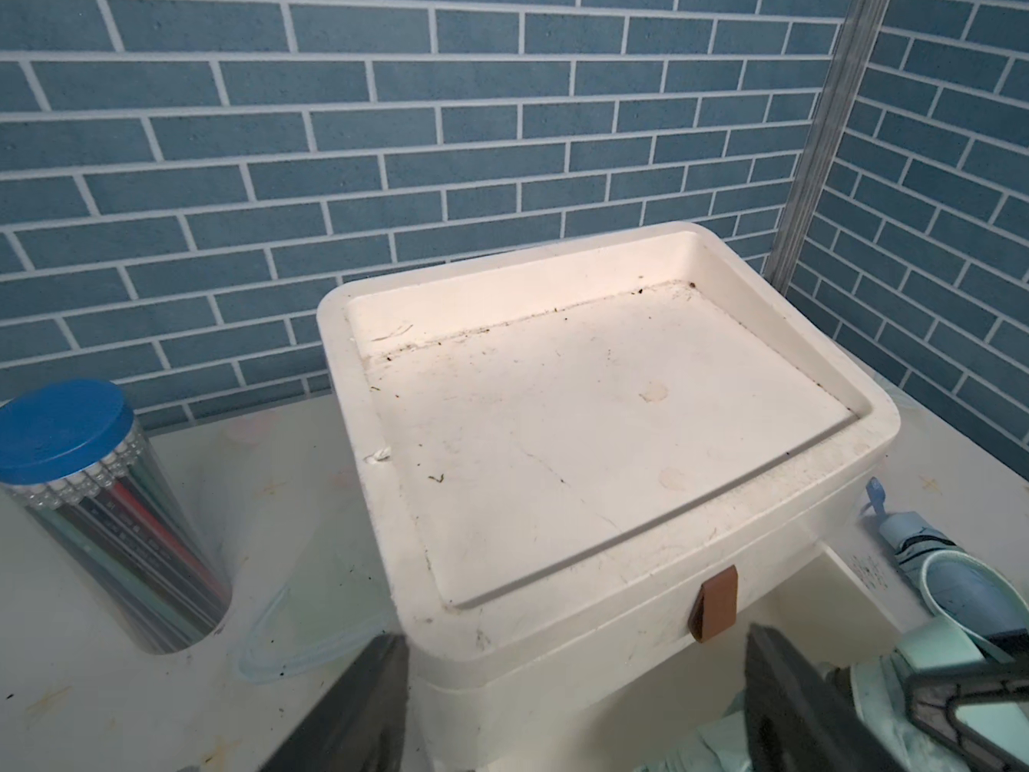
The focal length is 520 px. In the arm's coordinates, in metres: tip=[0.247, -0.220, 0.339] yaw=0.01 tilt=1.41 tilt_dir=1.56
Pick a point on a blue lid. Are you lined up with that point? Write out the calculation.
Blue lid: at (64, 424)
Spot straight below the gripper: below the picture
Error right in the picture ~ -0.276 m
Error up in the picture ~ 0.168 m
Picture right, in the arm's axes = (cos(yaw), sin(yaw)) = (cos(0.01), sin(0.01)) = (1.000, 0.010)
Picture up, in the arm's axes = (-sin(yaw), cos(yaw)) = (-0.010, 1.000)
Move = error right * picture right + error up * picture up = -0.276 * (1.000, 0.010) + 0.168 * (-0.010, 1.000) = (-0.278, 0.165) m
Target = tip + move = (0.247, -0.220) + (-0.278, 0.165) = (-0.031, -0.055) m
Distance to move = sqrt((-0.278)**2 + 0.165**2) = 0.323 m
Lined up (within 0.02 m)? 0.323 >= 0.02, so no
